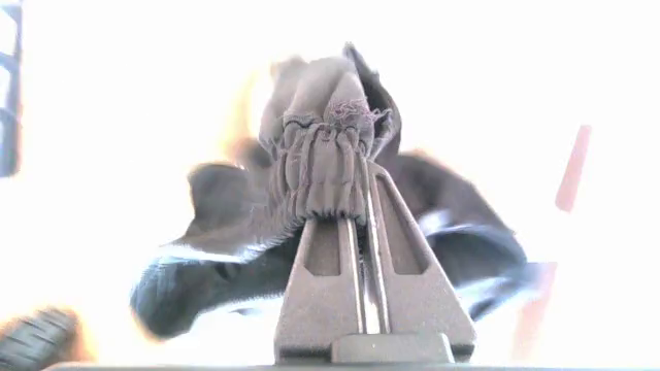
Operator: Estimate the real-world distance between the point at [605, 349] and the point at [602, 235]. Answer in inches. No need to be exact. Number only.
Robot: 8
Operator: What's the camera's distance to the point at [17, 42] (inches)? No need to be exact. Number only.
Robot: 20
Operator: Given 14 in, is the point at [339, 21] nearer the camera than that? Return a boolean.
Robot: false
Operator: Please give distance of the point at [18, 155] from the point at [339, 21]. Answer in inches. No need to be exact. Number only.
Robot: 23
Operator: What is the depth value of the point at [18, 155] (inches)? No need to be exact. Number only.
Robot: 21
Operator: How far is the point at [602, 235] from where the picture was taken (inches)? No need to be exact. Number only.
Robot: 23
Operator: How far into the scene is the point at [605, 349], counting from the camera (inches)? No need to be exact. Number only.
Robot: 22
